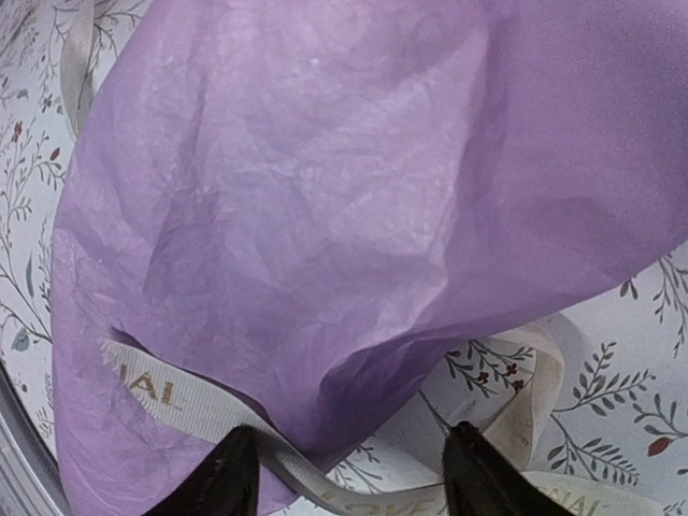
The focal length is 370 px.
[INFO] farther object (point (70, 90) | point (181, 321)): point (70, 90)
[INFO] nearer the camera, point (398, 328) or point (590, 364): point (398, 328)
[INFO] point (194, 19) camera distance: 5 centimetres
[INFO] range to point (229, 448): 7 centimetres
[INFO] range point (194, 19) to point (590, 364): 14 centimetres
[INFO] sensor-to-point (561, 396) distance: 10 centimetres
